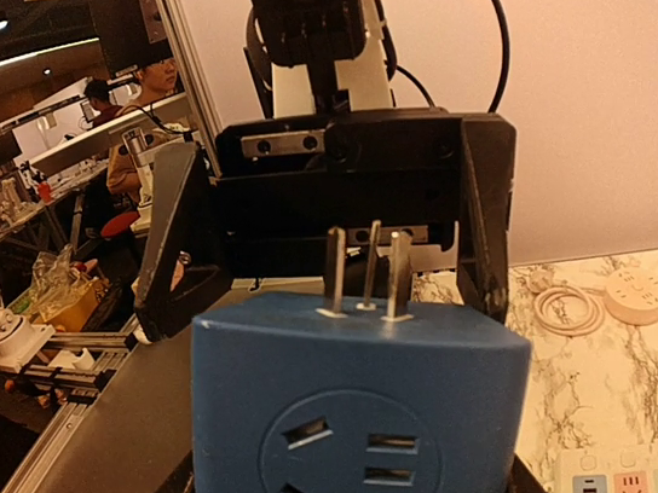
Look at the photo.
Comparing the surface at 80,322 with the surface at 569,98, the nearer to the camera is the surface at 569,98.
Measured from the camera, the farther of the surface at 103,219 and the surface at 460,328 is the surface at 103,219.
The distance separating the surface at 80,322 and the surface at 531,61 is roughly 123 centimeters.
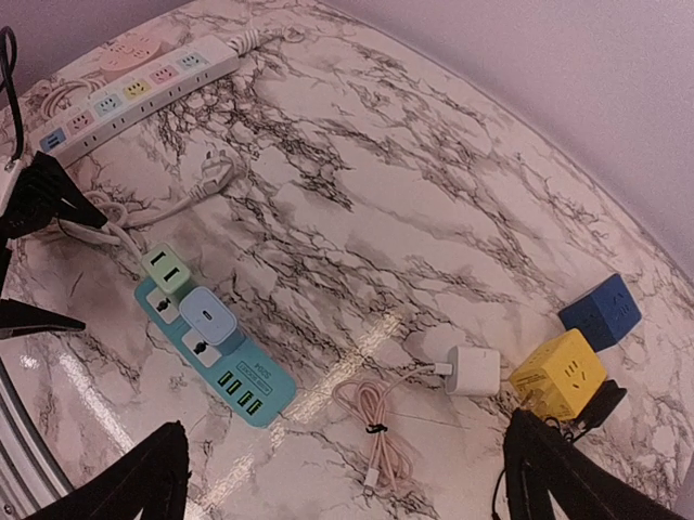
Measured from the camera, the farther of the surface at 192,390 and the surface at 260,198 is the surface at 260,198.
The distance separating the surface at 660,278 and the surface at 414,196 is roughly 40 centimeters.
